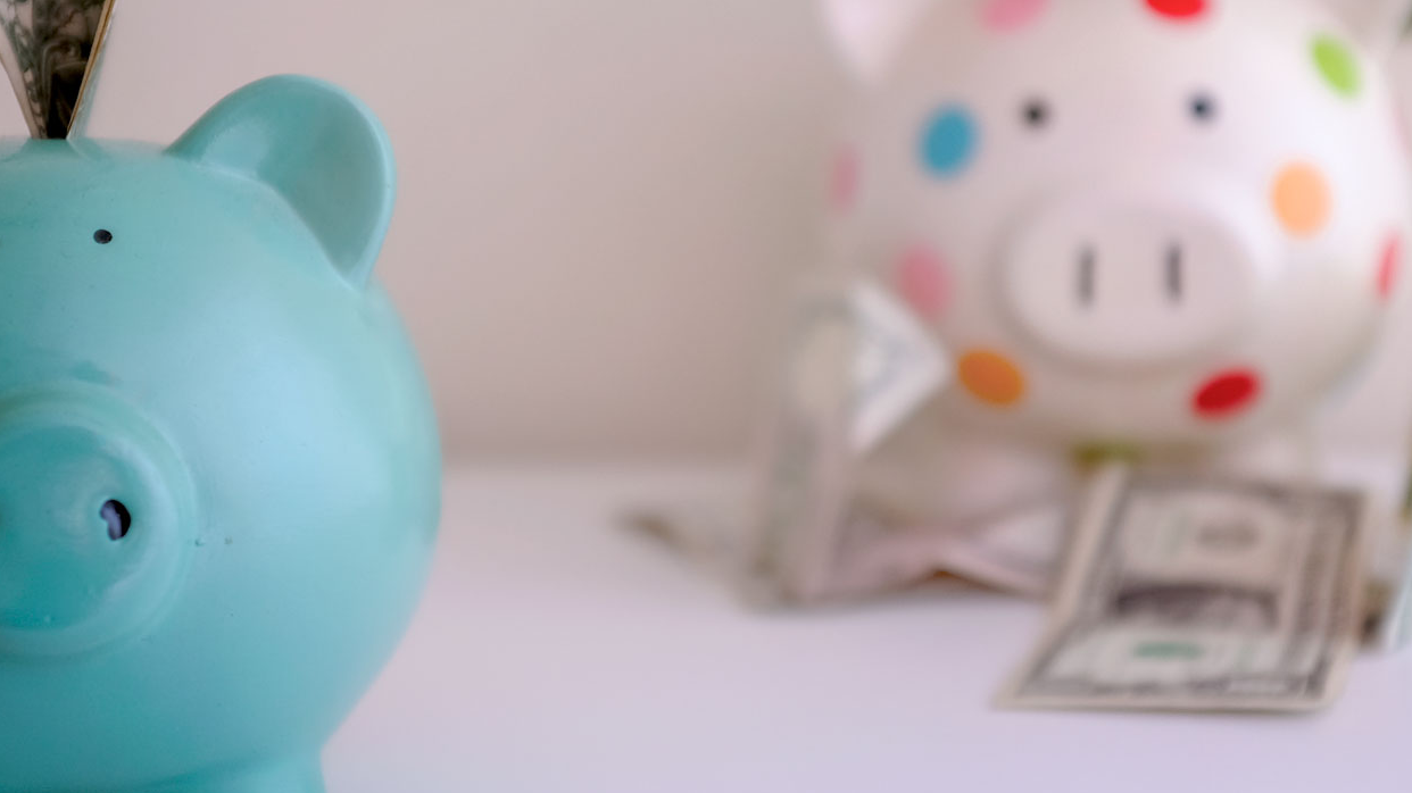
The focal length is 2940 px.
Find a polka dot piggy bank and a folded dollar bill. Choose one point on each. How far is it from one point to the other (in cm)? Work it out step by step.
Polka dot piggy bank: at (1129, 159), depth: about 62.7 cm
Folded dollar bill: at (1202, 595), depth: about 60.6 cm
Difference across the image: about 9.2 cm
Depth difference = 62.7 - 60.6 = 2.1 cm
Straight-line distance = sqrt(difference across the image^2 + depth difference^2) = sqrt(9.2^2 + 2.1^2) = 9.4 cm
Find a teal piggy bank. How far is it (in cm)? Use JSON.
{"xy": [56, 475], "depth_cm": 42.1}
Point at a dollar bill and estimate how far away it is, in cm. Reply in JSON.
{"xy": [833, 484], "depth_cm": 63.4}
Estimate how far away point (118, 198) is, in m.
0.446
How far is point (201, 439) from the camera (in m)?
0.435
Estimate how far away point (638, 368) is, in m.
0.792
